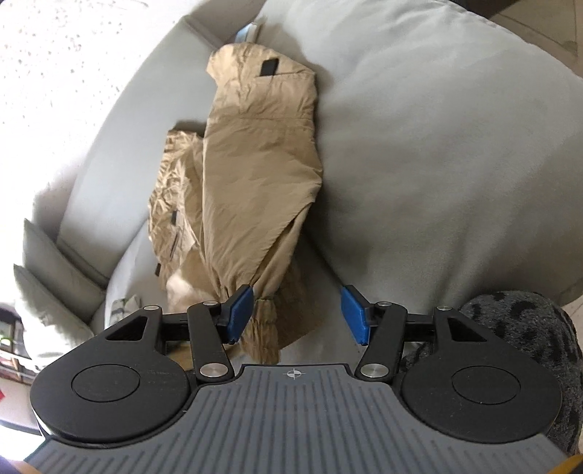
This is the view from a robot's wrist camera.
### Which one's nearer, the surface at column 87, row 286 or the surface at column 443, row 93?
The surface at column 443, row 93.

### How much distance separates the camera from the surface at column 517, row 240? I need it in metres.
0.115 m.

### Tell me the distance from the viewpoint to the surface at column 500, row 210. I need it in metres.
0.125 m.

